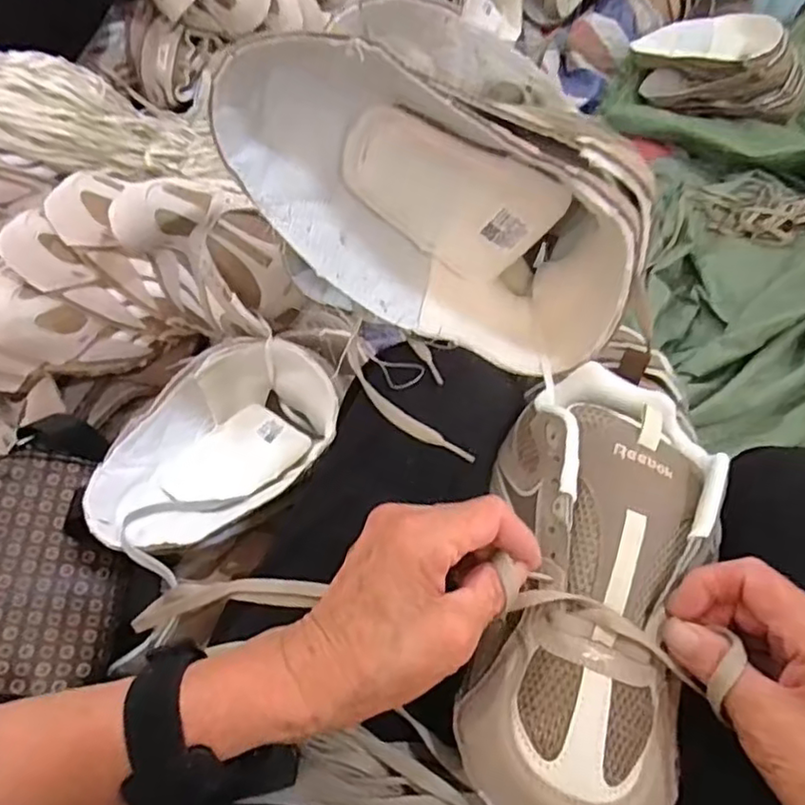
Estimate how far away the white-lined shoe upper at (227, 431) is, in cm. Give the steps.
Edge pixels: (111, 549), (310, 351)
True size: about 25.7 cm
Size in pixels = sqrt((310 - 111)^2 + (549 - 351)^2) = 281 px
Focal length: about 640 px
Distance from the camera = focal length * true size / size in pixels = 640 * 25.7 / 281 = 58.5 cm
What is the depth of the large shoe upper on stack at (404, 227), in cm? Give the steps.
Edge pixels: (210, 100), (642, 268)
True size: about 26.0 cm
Size in pixels = sqrt((642 - 210)^2 + (268 - 100)^2) = 464 px
Distance from the camera = focal length * true size / size in pixels = 640 * 26.0 / 464 = 35.9 cm
